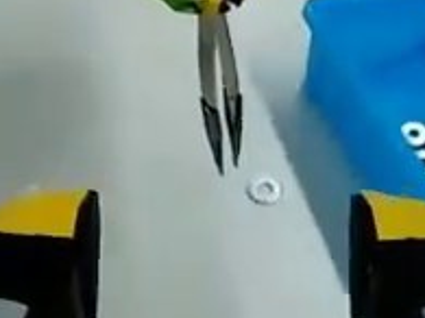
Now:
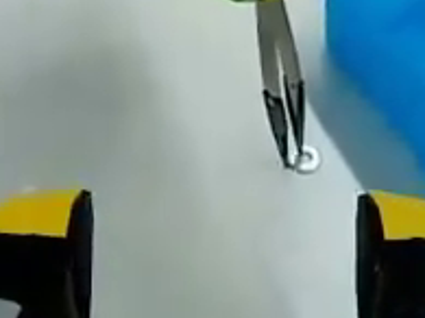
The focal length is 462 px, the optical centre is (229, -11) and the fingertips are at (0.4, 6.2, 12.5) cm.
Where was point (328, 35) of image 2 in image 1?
[307, 75]
